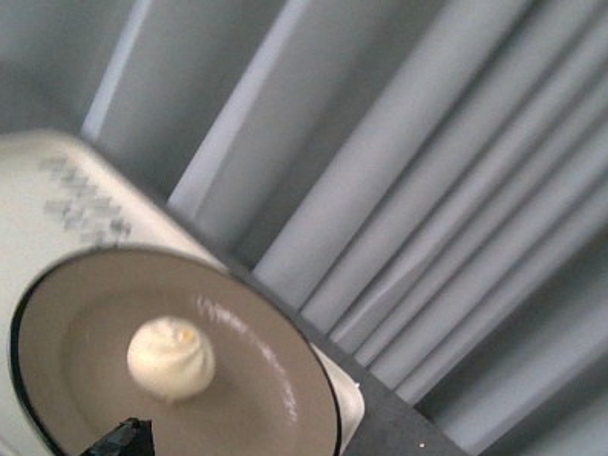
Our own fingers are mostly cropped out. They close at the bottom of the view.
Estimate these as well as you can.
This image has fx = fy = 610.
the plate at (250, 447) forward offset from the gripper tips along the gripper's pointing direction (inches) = 9
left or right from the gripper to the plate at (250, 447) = left
